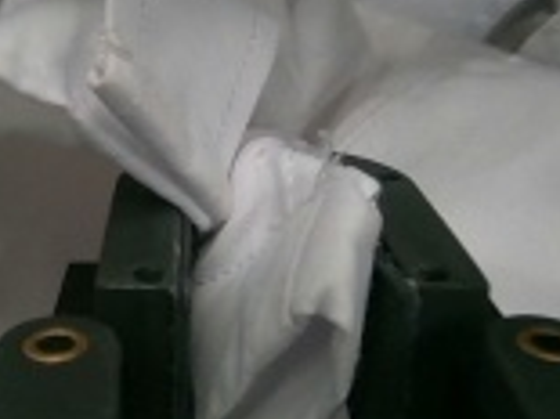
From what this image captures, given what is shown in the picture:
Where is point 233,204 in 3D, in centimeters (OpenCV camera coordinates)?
(-0.5, -0.1, 8.8)

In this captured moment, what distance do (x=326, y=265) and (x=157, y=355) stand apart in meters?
0.019

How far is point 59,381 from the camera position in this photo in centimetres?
6.3

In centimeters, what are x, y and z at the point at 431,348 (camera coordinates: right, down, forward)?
(1.3, 1.2, 7.4)

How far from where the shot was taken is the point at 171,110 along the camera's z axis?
87 millimetres

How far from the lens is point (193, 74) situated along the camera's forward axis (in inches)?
3.50

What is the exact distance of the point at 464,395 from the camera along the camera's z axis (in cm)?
7.6

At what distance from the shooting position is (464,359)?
75 mm

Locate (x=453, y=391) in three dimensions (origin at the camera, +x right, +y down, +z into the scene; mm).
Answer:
(16, 17, 76)

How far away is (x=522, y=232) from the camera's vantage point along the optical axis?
0.114 metres

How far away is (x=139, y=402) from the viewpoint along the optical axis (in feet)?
0.242

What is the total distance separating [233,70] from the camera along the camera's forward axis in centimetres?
9.1

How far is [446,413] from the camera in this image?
0.252ft
